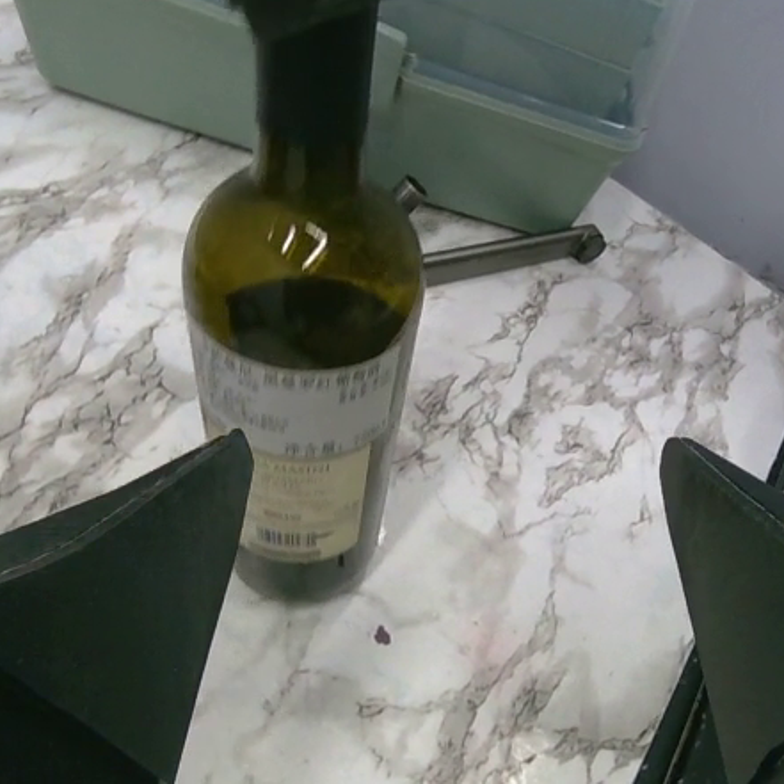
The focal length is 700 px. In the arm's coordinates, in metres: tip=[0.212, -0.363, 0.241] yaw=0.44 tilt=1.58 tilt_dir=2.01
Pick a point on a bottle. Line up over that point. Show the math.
Bottle: at (306, 340)
Where the gripper would land: (323, 714)
Error right in the picture ≈ -0.035 m
Error up in the picture ≈ 0.047 m
Picture right, in the arm's axes = (cos(yaw), sin(yaw)) = (cos(0.44), sin(0.44)) = (0.905, 0.426)
Picture up, in the arm's axes = (-sin(yaw), cos(yaw)) = (-0.426, 0.905)
Move = error right × picture right + error up × picture up = -0.035 × (0.905, 0.426) + 0.047 × (-0.426, 0.905) = (-0.052, 0.028) m
Target = tip + move = (0.212, -0.363) + (-0.052, 0.028) = (0.160, -0.335) m
Distance to move = √((-0.052)² + 0.028²) = 0.059 m
Lined up before the move (within 0.02 m)? 0.059 ≥ 0.02, so no
